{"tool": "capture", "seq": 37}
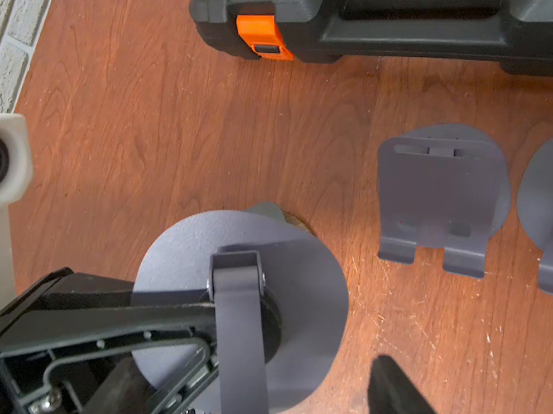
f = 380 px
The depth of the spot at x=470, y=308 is twenty-six centimetres.
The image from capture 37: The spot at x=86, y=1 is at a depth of forty-eight centimetres.
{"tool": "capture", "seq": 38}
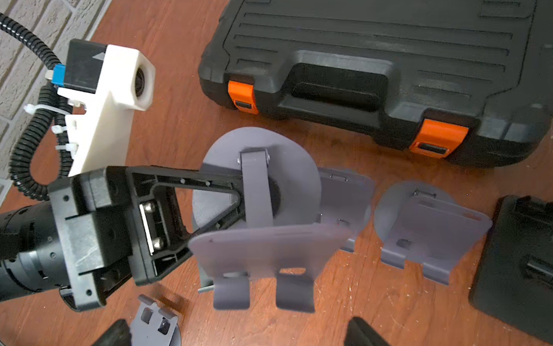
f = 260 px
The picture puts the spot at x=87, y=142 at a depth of fifteen centimetres.
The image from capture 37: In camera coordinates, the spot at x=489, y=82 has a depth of twenty-seven centimetres.
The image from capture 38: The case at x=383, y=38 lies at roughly thirty-one centimetres from the camera.
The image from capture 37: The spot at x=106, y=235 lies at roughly forty centimetres from the camera.
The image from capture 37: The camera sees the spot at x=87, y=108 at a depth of forty-five centimetres.
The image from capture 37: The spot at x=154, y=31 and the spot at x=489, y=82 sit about thirty-five centimetres from each other.
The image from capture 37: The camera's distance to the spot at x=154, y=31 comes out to forty-two centimetres.
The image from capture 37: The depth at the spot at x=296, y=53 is twenty-nine centimetres.
